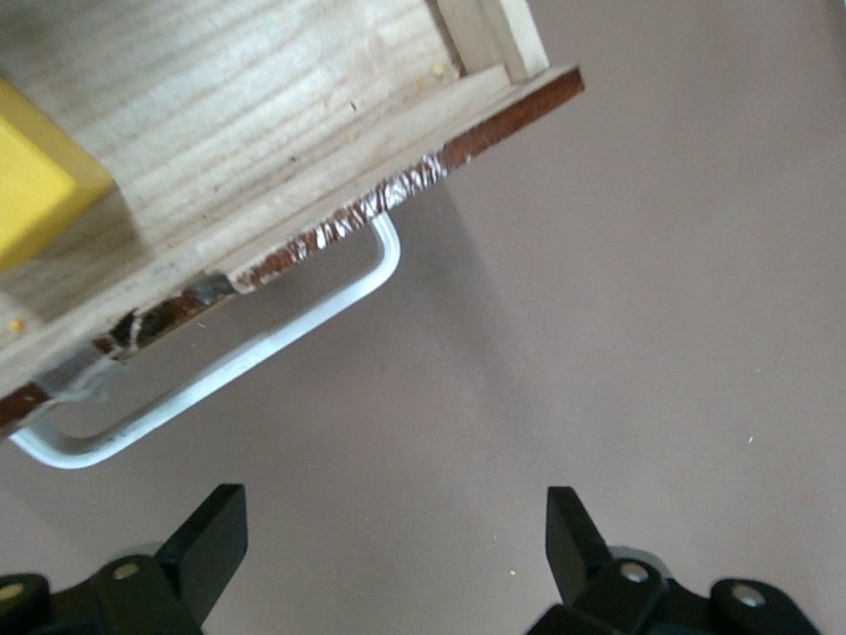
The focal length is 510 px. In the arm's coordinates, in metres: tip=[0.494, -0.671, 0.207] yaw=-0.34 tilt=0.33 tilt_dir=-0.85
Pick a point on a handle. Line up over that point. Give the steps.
Handle: at (60, 450)
Where the gripper would land: (325, 342)
Gap right in the picture ≈ -0.114 m
Gap up in the picture ≈ 0.011 m (measured parallel to the ground, though from here the point appears below the landing spot)
Picture right, in the arm's axes = (cos(yaw), sin(yaw)) = (cos(-0.34), sin(-0.34)) = (0.943, -0.333)
Picture up, in the arm's axes = (-sin(yaw), cos(yaw)) = (0.333, 0.943)
Move = gap right × picture right + gap up × picture up = -0.114 × (0.943, -0.333) + 0.011 × (0.333, 0.943) = (-0.104, 0.048) m
Goal = tip + move = (0.494, -0.671) + (-0.104, 0.048) = (0.390, -0.623) m
Distance to move = √((-0.104)² + 0.048²) = 0.115 m
Lined up to begin with (within 0.02 m)? 0.115 ≥ 0.02, so no
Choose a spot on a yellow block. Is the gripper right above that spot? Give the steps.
Yellow block: at (50, 181)
Where the gripper would land: (325, 342)
Gap right in the picture ≈ -0.093 m
Gap up in the picture ≈ 0.107 m
Picture right, in the arm's axes = (cos(yaw), sin(yaw)) = (cos(-0.34), sin(-0.34)) = (0.943, -0.333)
Picture up, in the arm's axes = (-sin(yaw), cos(yaw)) = (0.333, 0.943)
Move = gap right × picture right + gap up × picture up = -0.093 × (0.943, -0.333) + 0.107 × (0.333, 0.943) = (-0.052, 0.132) m
Goal = tip + move = (0.494, -0.671) + (-0.052, 0.132) = (0.442, -0.539) m
Distance to move = √((-0.052)² + 0.132²) = 0.142 m
Lined up (within 0.02 m)? 0.142 ≥ 0.02, so no
